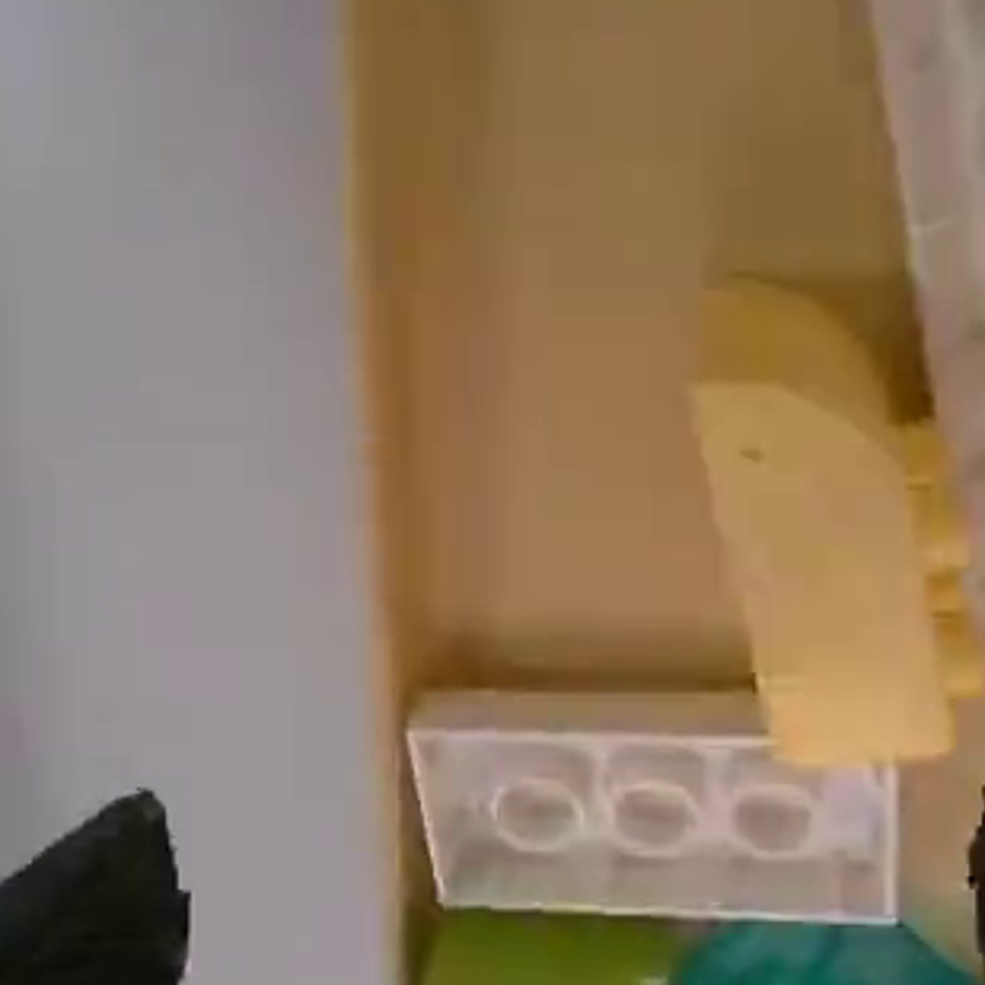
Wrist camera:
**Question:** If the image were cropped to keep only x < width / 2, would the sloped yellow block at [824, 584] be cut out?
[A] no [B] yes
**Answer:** [B] yes

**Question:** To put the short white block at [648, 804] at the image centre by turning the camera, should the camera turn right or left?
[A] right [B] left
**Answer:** [A] right

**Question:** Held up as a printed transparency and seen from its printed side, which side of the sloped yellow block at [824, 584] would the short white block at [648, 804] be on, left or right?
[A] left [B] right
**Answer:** [A] left

